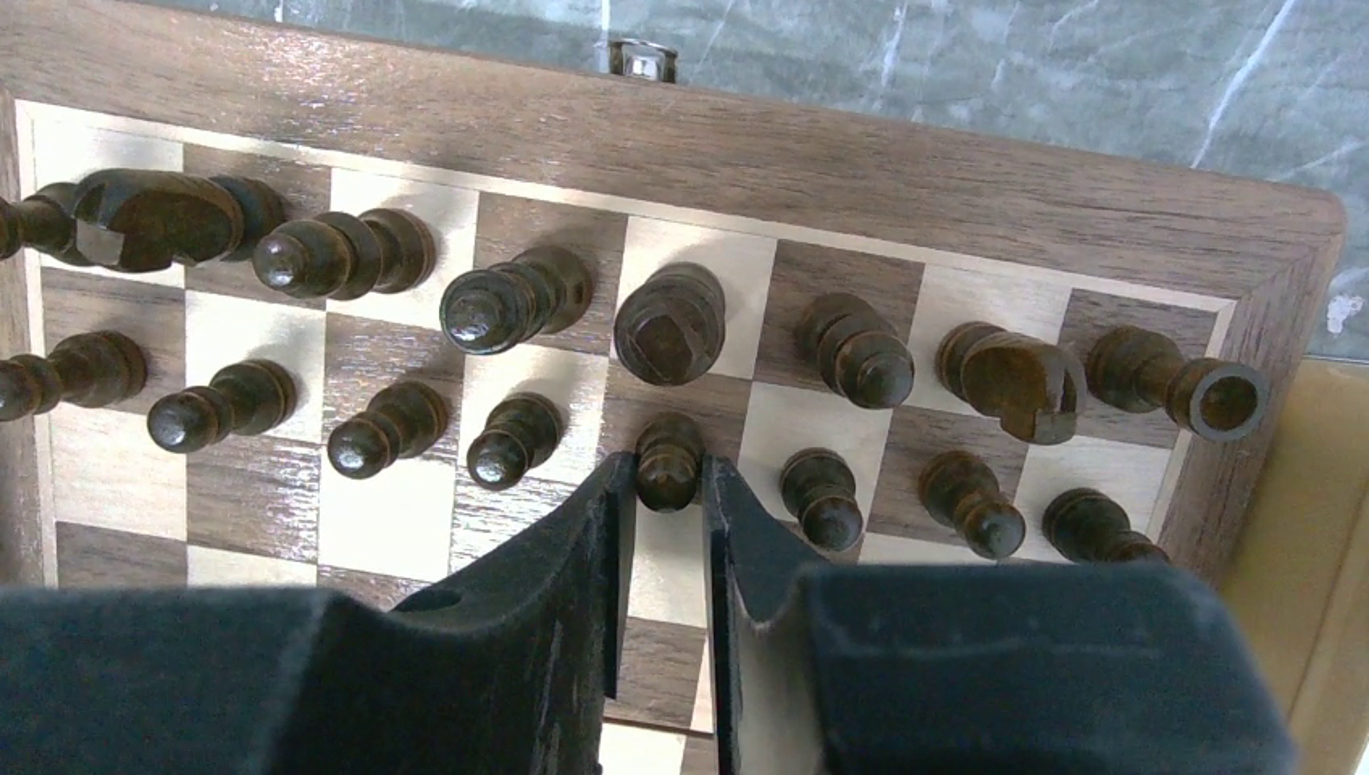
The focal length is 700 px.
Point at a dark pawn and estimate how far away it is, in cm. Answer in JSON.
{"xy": [92, 372], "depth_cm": 14.2}
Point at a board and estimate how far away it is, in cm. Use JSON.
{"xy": [1058, 242], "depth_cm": 14.0}
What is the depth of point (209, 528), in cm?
16.0
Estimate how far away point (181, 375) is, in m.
0.152
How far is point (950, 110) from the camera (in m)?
0.158
